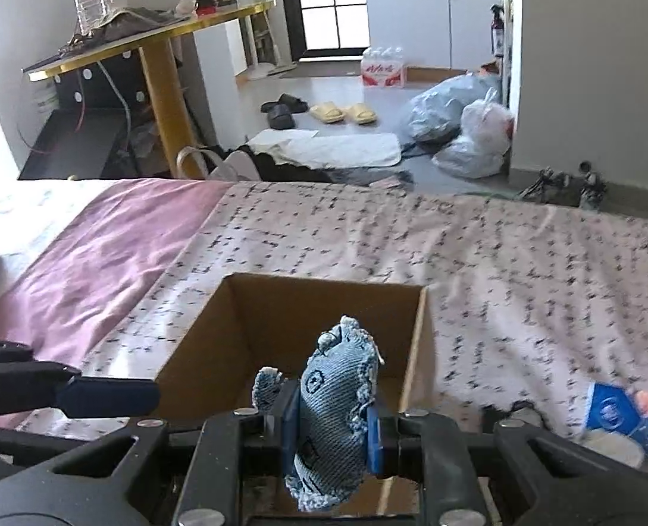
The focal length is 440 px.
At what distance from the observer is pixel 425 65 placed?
2449mm

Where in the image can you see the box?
(321, 321)

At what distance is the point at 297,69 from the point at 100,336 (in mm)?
2987

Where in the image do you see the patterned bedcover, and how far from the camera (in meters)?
(558, 281), 0.429 meters

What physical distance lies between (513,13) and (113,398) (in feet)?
5.32

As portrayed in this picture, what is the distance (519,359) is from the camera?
36.0 cm

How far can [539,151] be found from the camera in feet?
4.51

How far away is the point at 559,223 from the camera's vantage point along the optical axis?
0.50 meters

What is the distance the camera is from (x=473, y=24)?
85.87 inches

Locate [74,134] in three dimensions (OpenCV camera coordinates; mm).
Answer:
(-773, -407, 1185)

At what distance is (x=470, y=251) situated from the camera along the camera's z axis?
0.49 metres

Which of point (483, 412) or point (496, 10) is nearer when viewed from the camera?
point (483, 412)

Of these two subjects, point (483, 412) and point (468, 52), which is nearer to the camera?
point (483, 412)

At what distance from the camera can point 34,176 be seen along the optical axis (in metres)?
1.15

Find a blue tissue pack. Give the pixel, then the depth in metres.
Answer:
(625, 418), 0.263 metres

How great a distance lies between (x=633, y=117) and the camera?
115.7cm

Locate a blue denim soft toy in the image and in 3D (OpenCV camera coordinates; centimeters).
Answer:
(329, 406), at (0.1, 4.1, 12.3)

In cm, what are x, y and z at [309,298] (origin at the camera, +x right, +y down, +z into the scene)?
(-1.1, 2.6, 32.8)

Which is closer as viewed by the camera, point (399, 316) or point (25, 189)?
point (399, 316)

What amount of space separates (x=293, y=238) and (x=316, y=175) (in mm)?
1085

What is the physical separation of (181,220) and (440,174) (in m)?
1.16
